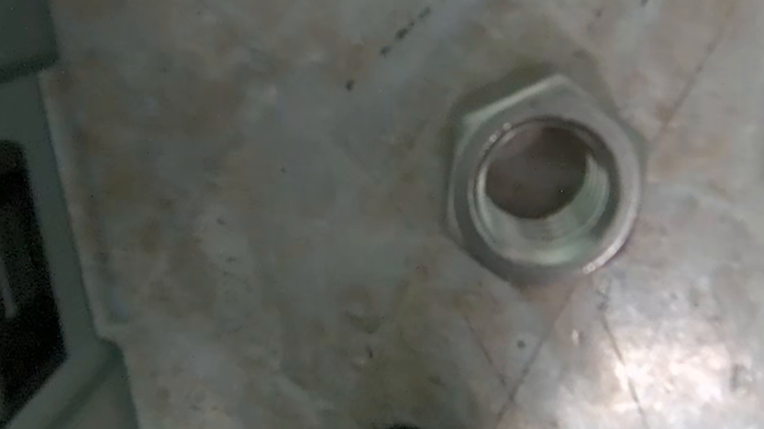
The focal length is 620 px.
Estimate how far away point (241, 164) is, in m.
0.089
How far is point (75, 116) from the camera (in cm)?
8.8
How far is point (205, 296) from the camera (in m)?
0.095
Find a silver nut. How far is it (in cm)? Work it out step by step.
Location: (537, 245)
Opposite edges: (536, 284), (555, 69)
Span in the image = sqrt((555 - 536)^2 + (284 - 69)^2) = 216 px
Real span: about 2.5 cm
Depth = focal length * real span / span in the image = 620 * 2.5 / 216 = 7.2 cm
